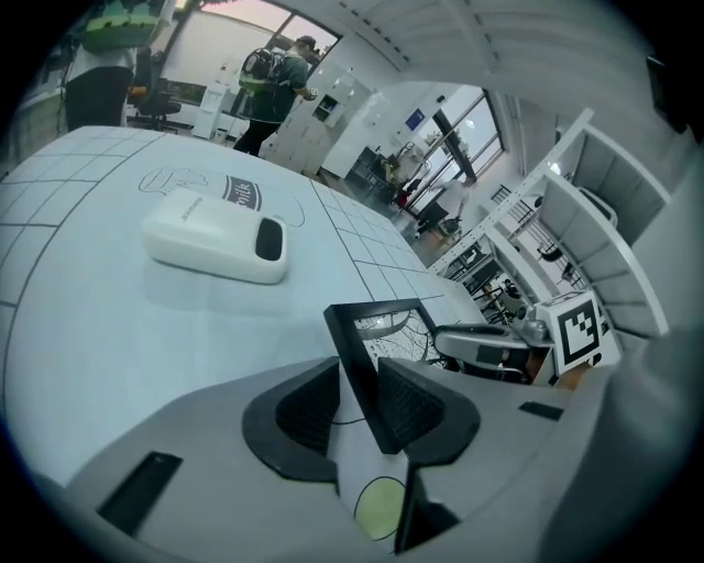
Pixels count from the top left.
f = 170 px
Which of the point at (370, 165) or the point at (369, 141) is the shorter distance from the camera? The point at (369, 141)
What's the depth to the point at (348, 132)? 2.25 metres
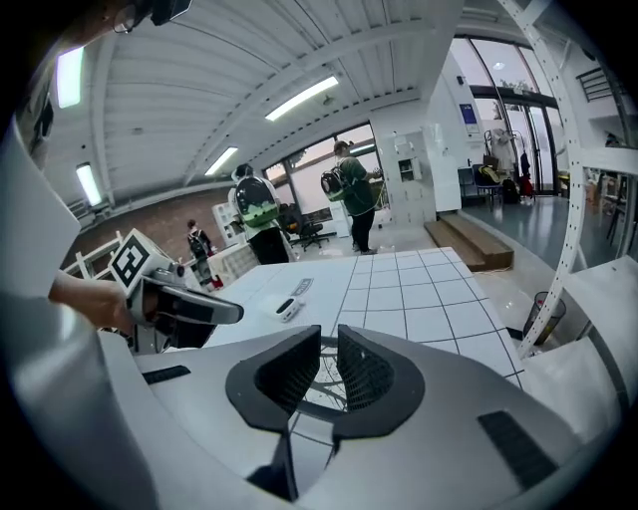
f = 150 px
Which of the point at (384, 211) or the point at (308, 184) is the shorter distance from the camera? The point at (384, 211)
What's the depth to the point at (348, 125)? 2.87 metres
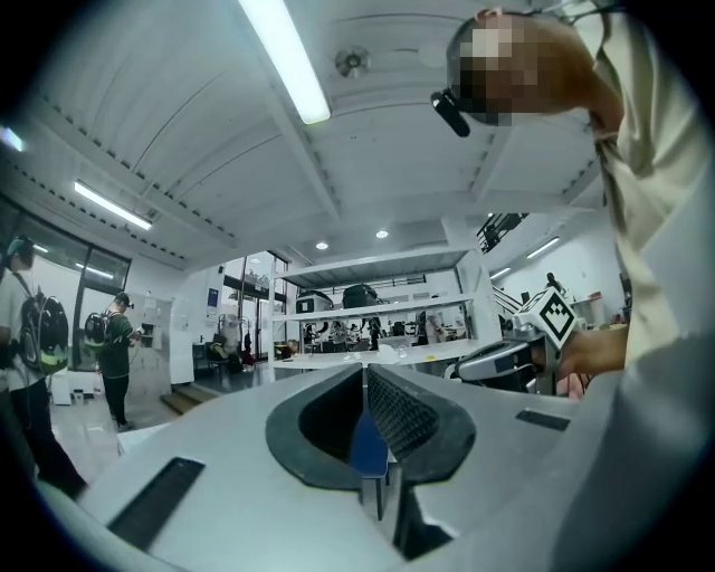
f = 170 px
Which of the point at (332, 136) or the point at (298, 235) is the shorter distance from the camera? The point at (332, 136)
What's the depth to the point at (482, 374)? 0.20 metres
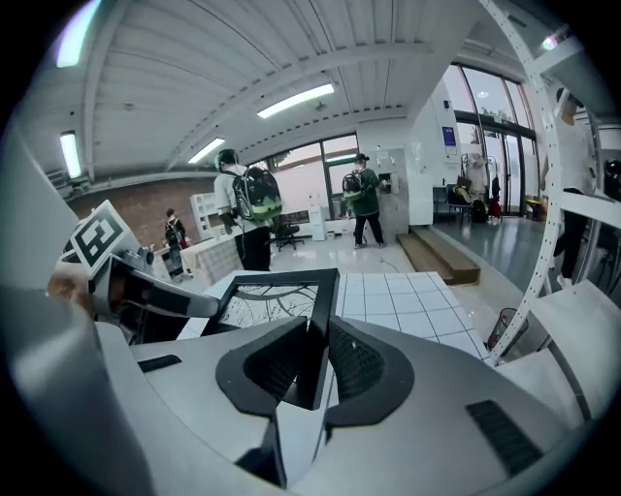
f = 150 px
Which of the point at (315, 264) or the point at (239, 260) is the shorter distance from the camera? The point at (239, 260)
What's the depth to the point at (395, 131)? 2.58 metres
